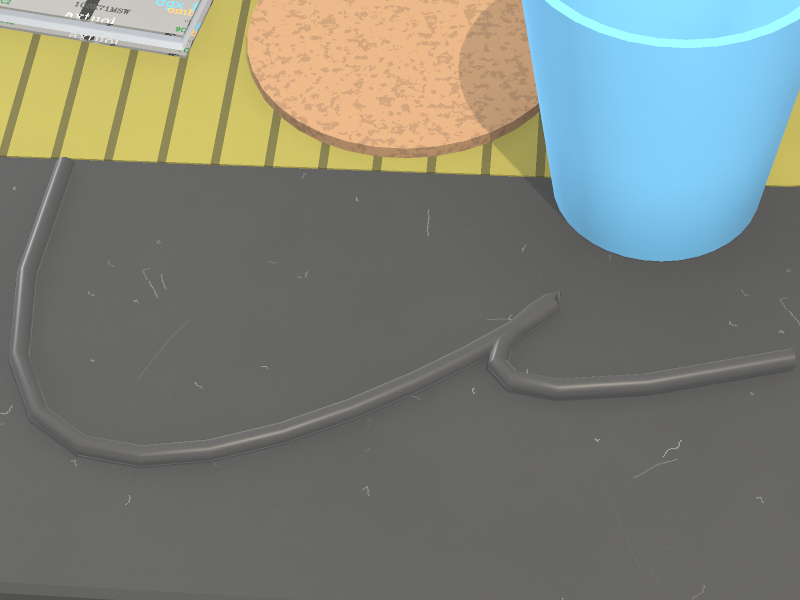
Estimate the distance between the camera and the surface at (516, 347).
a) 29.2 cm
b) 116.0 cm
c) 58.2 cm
c
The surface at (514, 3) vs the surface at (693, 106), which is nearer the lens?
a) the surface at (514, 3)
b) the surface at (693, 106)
b
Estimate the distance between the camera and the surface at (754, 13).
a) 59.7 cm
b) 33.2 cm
a
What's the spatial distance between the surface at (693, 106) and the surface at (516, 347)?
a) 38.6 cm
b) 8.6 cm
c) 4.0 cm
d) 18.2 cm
b
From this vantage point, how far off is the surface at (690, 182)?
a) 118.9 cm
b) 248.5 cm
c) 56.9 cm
c
